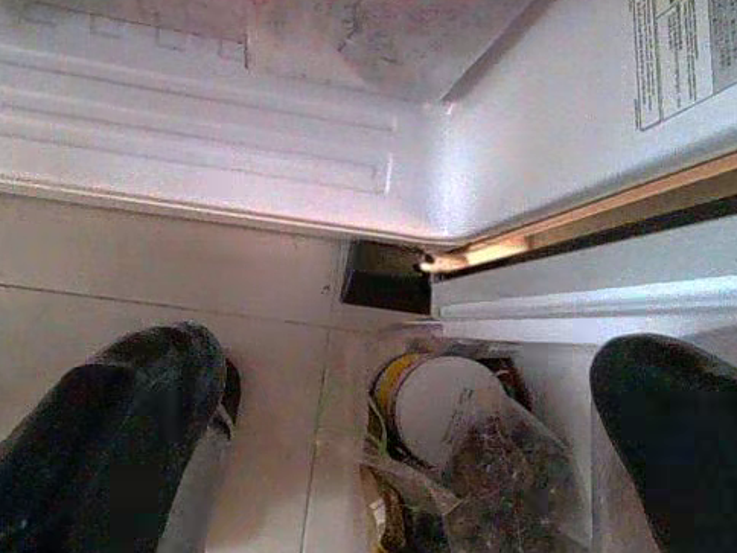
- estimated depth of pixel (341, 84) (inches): 20.1
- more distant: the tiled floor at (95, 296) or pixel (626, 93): tiled floor at (95, 296)
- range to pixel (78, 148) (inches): 19.3
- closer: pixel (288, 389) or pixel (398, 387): pixel (398, 387)
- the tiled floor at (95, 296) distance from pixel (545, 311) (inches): 16.7
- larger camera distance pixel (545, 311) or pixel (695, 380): pixel (545, 311)
